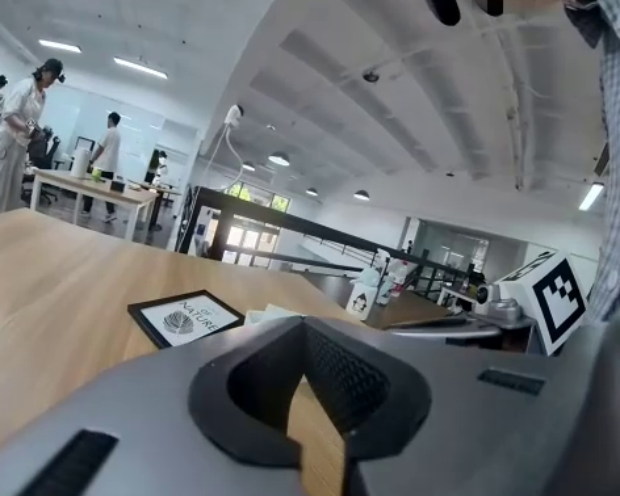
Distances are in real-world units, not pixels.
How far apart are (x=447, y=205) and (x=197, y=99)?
6.837 meters

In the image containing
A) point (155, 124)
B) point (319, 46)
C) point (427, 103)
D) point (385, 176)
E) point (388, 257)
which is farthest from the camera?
point (385, 176)

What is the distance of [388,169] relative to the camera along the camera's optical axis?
17.751 ft

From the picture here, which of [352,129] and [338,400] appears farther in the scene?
[352,129]

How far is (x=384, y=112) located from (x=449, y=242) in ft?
12.090

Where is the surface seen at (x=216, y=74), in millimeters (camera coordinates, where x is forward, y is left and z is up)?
(2847, 1918, 3462)

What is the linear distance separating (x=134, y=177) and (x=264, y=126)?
3.591m

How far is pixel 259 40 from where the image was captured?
987 mm

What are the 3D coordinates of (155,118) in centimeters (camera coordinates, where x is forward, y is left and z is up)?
(336.8, 372.3, 298.0)

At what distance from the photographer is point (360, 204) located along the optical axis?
567.0 centimetres

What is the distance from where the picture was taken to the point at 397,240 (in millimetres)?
5066

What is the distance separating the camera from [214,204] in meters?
0.807

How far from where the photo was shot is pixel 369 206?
5532 millimetres

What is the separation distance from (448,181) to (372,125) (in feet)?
8.542

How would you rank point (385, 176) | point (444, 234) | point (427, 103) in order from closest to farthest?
1. point (427, 103)
2. point (444, 234)
3. point (385, 176)

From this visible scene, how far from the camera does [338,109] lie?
136.38 inches

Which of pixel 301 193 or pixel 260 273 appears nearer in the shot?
pixel 260 273

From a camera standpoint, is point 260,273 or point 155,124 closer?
point 260,273

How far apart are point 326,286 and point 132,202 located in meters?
1.523

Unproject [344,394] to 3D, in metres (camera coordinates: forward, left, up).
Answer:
(0.074, -0.014, -0.061)

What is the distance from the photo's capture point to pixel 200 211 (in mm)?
791

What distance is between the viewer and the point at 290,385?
9.2cm

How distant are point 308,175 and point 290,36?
4.024 metres
